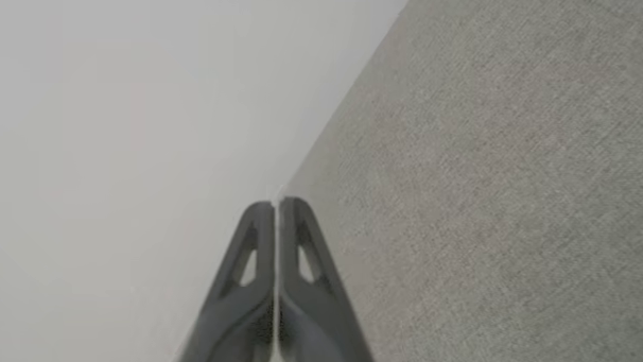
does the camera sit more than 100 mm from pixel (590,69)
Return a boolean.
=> True
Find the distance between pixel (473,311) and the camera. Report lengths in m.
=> 0.226 m
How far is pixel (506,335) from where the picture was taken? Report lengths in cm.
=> 21.0 cm
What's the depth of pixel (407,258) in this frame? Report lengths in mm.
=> 273 mm
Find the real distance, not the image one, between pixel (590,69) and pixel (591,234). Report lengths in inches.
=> 2.6 in
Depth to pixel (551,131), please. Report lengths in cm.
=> 21.9 cm
